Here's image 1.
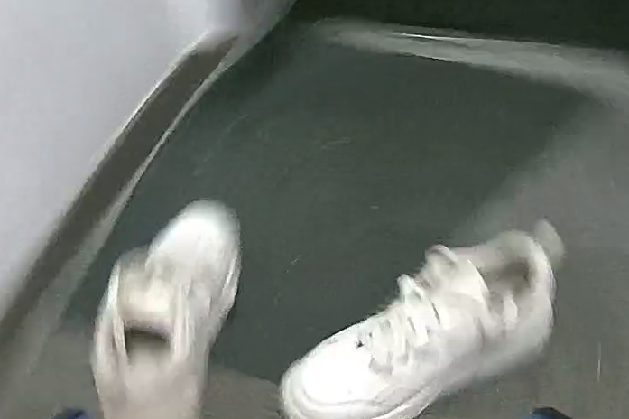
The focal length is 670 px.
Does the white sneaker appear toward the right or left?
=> left
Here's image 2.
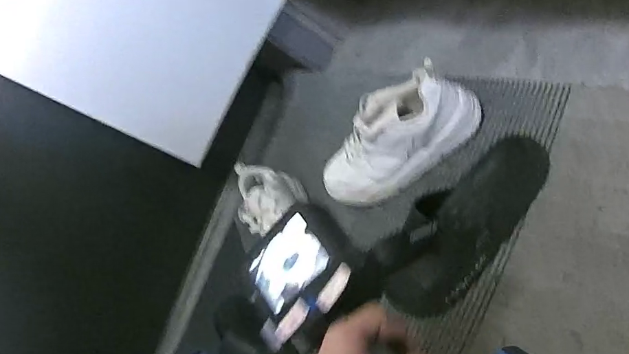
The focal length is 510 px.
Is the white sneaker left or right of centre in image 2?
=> right
